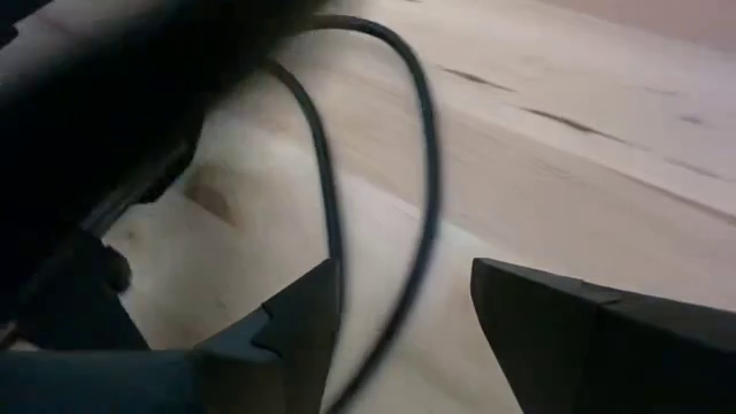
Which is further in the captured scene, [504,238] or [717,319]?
[504,238]

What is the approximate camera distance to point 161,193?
0.560ft

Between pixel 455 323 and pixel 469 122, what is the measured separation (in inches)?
3.05

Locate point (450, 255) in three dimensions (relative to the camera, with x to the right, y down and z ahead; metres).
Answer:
(0.029, 0.017, 0.136)

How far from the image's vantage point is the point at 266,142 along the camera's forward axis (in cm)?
16.9

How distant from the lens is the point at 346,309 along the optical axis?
0.456ft

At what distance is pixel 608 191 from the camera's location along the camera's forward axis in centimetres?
12.9

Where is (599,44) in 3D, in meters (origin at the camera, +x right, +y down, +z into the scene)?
(0.090, -0.065, 0.145)

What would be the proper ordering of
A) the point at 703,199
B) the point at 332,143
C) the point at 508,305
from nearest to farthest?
1. the point at 508,305
2. the point at 703,199
3. the point at 332,143

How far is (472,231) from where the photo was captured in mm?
136

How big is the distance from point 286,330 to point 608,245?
0.372ft

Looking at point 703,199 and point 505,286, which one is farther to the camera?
point 703,199

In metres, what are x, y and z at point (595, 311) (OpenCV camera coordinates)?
(0.034, 0.016, 0.057)

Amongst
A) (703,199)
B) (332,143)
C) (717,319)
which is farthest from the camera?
(332,143)

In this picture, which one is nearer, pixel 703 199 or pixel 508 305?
pixel 508 305

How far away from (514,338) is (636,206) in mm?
82

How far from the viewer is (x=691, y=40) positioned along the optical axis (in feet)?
0.450

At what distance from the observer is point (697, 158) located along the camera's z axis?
0.125 m

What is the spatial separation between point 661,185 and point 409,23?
4.72 inches

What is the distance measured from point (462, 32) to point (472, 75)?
0.073ft

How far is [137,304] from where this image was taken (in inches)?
6.34

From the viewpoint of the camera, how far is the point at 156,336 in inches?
6.09

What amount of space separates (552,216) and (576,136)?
3.3 cm
